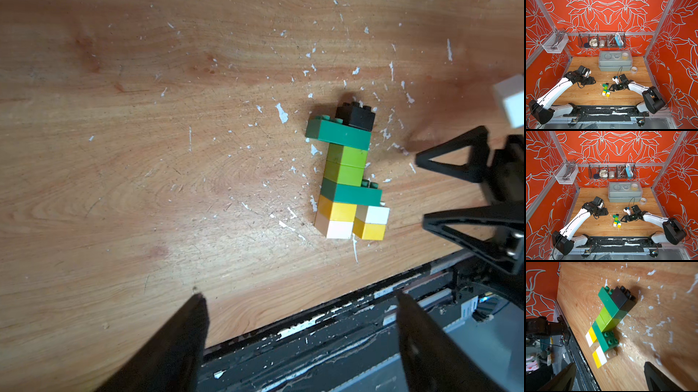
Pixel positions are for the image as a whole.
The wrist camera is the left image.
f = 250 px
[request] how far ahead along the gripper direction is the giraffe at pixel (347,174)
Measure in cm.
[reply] Around 17.4 centimetres forward.
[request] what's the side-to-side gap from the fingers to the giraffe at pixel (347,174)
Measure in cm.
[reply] For the giraffe at pixel (347,174): 5.3 centimetres to the right.
